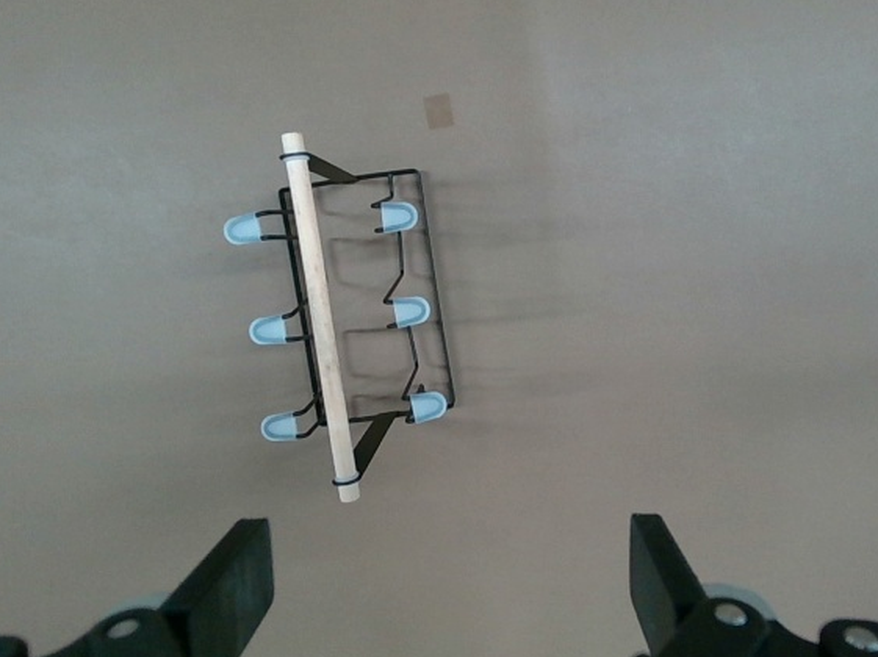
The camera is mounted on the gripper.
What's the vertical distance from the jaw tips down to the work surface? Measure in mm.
414
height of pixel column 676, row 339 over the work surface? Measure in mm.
0
